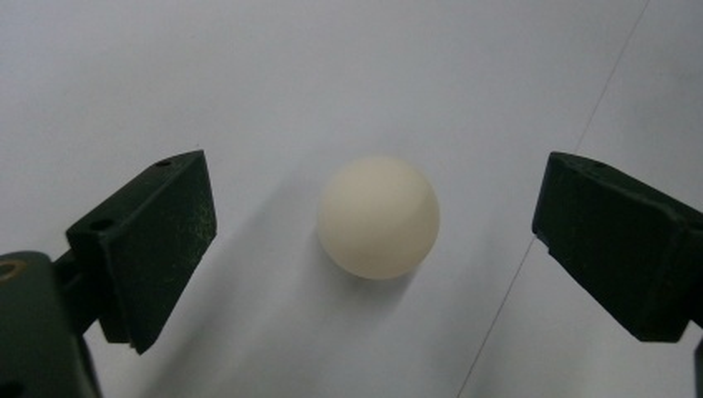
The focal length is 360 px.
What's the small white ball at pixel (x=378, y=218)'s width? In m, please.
Best guess: 0.037 meters.
